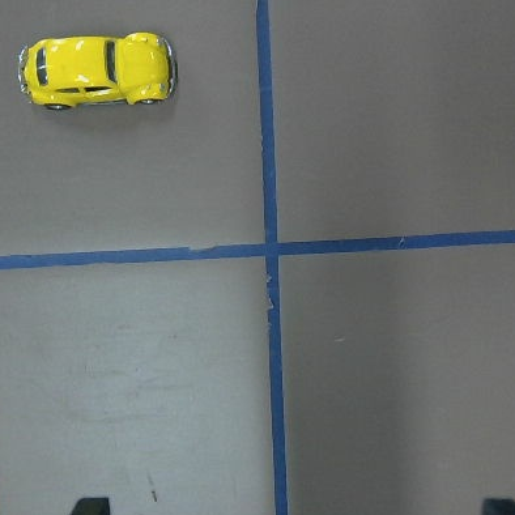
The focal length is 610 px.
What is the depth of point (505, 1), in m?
0.45
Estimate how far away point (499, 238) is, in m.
0.47
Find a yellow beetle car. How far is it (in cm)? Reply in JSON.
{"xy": [64, 73], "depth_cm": 42.3}
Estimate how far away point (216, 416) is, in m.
0.48
